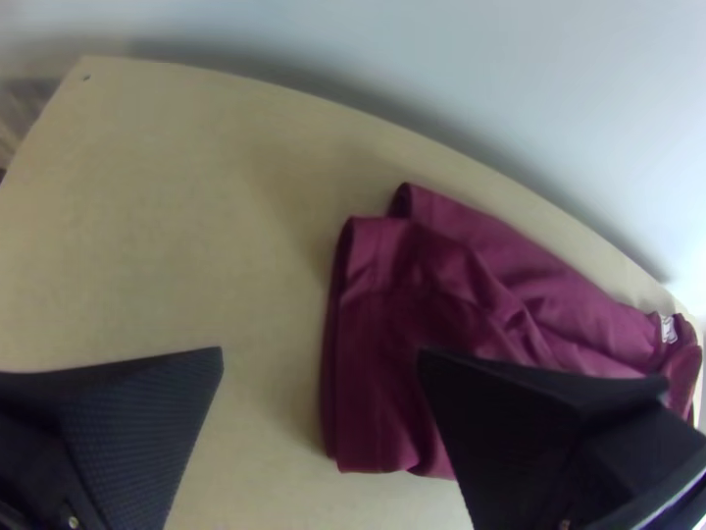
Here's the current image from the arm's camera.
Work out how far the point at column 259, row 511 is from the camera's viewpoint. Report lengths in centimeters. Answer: 14.6
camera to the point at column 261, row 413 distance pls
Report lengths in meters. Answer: 0.163
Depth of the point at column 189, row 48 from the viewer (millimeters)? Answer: 291
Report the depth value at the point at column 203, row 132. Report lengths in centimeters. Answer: 19.6
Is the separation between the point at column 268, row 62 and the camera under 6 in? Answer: Nope.
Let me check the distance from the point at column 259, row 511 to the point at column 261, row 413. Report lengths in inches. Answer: 2.4
